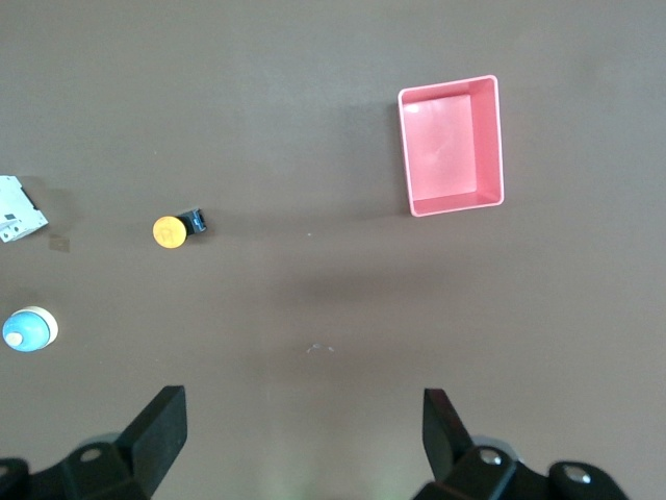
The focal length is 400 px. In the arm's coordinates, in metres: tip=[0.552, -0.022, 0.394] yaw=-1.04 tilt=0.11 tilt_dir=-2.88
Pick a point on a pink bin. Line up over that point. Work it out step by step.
Pink bin: at (450, 120)
Going straight down, the gripper lands at: (333, 231)
Offset right in the picture ~ 0.151 m
Offset up in the picture ~ 0.144 m
Picture right, in the arm's axes = (cos(yaw), sin(yaw)) = (cos(-1.04), sin(-1.04)) = (0.506, -0.862)
Picture up, in the arm's axes = (-sin(yaw), cos(yaw)) = (0.862, 0.506)
Move = offset right * picture right + offset up * picture up = 0.151 * (0.506, -0.862) + 0.144 * (0.862, 0.506) = (0.201, -0.057) m
New position = tip + move = (0.552, -0.022) + (0.201, -0.057) = (0.753, -0.079) m
Length of the move = sqrt(0.201**2 + (-0.057)**2) = 0.209 m
Already lined up (within 0.02 m)? 0.209 >= 0.02, so no
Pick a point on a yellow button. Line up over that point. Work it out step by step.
Yellow button: at (170, 233)
Going straight down, the gripper lands at: (333, 231)
Offset right in the picture ~ -0.193 m
Offset up in the picture ~ 0.011 m
Picture right, in the arm's axes = (cos(yaw), sin(yaw)) = (cos(-1.04), sin(-1.04)) = (0.506, -0.862)
Picture up, in the arm's axes = (-sin(yaw), cos(yaw)) = (0.862, 0.506)
Move = offset right * picture right + offset up * picture up = -0.193 * (0.506, -0.862) + 0.011 * (0.862, 0.506) = (-0.088, 0.172) m
New position = tip + move = (0.552, -0.022) + (-0.088, 0.172) = (0.464, 0.150) m
Length of the move = sqrt((-0.088)**2 + 0.172**2) = 0.193 m
Already lined up (within 0.02 m)? 0.193 >= 0.02, so no
